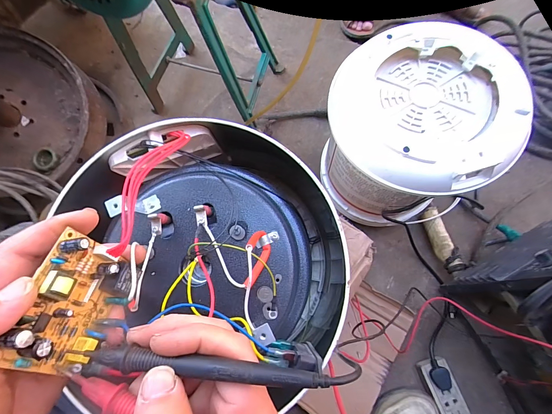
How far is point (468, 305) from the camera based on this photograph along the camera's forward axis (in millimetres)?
563

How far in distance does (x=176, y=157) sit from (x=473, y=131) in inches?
15.52

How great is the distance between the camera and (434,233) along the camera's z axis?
628 mm

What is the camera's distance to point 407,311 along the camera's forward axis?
1.780 feet

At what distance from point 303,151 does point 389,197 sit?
295 mm

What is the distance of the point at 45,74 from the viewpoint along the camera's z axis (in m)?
0.58

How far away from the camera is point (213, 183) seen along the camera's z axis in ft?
0.91

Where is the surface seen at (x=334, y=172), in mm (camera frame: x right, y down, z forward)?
(113, -66, 545)

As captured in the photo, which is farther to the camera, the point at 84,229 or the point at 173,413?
the point at 84,229

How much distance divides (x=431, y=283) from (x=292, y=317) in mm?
480

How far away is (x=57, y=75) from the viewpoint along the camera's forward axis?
578 millimetres

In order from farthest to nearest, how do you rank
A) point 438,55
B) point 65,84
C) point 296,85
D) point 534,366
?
point 296,85, point 65,84, point 534,366, point 438,55

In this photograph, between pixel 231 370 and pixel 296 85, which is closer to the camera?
pixel 231 370

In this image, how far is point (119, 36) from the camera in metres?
0.51

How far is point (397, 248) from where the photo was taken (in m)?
0.65

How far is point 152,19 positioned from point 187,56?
0.528 feet

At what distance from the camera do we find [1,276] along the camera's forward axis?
154 millimetres

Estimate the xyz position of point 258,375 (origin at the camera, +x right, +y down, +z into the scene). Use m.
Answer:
(-0.008, 0.080, 0.134)

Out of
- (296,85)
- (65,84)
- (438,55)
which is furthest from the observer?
(296,85)

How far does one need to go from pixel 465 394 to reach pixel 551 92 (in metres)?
0.83

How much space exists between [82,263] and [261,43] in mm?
642

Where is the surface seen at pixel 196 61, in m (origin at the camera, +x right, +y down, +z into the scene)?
(-0.231, -0.423, 0.815)
